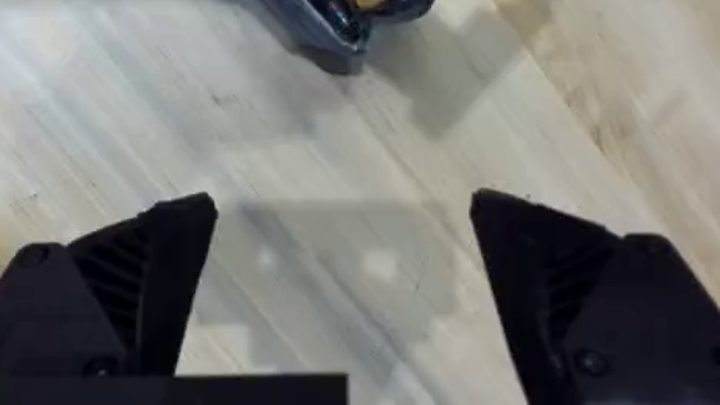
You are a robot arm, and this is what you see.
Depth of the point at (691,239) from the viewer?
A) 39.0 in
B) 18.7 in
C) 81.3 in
B
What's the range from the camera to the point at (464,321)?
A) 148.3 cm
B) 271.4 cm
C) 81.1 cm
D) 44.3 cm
D
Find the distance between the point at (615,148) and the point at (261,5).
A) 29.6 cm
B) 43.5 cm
A
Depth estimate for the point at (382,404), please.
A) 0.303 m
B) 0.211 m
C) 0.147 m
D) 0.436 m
D
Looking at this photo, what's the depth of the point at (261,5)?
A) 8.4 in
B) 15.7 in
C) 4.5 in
B
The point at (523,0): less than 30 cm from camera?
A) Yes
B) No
B
